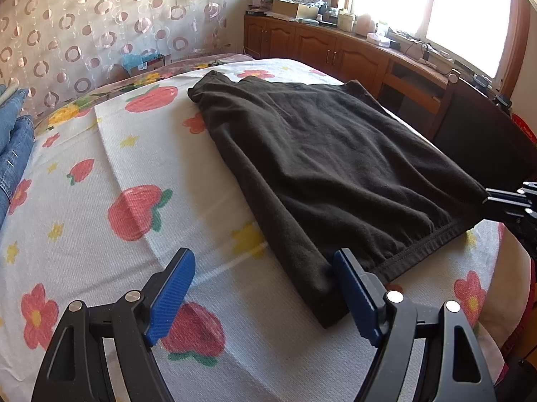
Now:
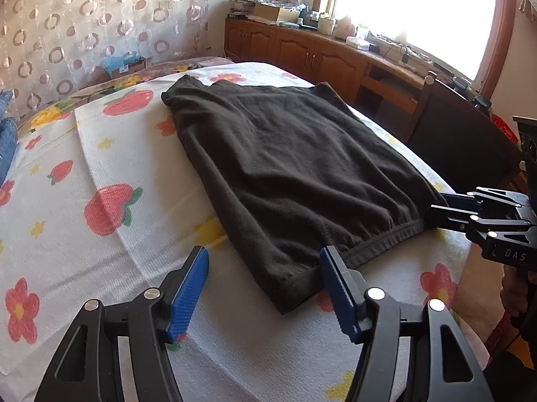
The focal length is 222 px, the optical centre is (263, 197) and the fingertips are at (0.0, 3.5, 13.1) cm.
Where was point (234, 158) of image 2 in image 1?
[273, 159]
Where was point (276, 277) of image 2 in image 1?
[324, 289]
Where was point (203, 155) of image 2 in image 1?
[241, 156]
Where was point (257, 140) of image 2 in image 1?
[293, 140]
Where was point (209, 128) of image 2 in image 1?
[244, 127]
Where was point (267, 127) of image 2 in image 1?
[301, 126]
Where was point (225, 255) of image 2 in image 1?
[264, 264]
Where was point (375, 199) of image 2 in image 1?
[415, 204]
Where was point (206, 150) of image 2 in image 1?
[243, 150]
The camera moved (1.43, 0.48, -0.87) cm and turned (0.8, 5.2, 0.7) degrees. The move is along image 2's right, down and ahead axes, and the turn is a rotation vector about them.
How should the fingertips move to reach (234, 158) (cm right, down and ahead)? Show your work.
Match in image 1: (273, 159)
Lens distortion: too large to triangulate
Depth by eye ~ 17.1 cm
Right of the camera = (x - centre x) * depth / focal length = (234 - 263) * 17.1 / 222 = -2.2 cm
Down from the camera = (y - centre y) * depth / focal length = (158 - 197) * 17.1 / 222 = -3.0 cm
Offset = (right, down, depth) - fingertips = (-2.2, -3.0, 17.1) - (0.0, 3.5, 13.1) = (-2.2, -6.5, 4.0) cm
Between the fingers? no
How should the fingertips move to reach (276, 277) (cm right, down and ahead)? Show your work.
Match in image 1: (324, 289)
Lens distortion: too large to triangulate
Depth by eye ~ 11.8 cm
Right of the camera = (x - centre x) * depth / focal length = (276 - 263) * 11.8 / 222 = 0.7 cm
Down from the camera = (y - centre y) * depth / focal length = (277 - 197) * 11.8 / 222 = 4.3 cm
Offset = (right, down, depth) - fingertips = (0.7, 4.3, 11.8) - (0.0, 3.5, 13.1) = (0.7, 0.8, -1.3) cm
Between the fingers? yes
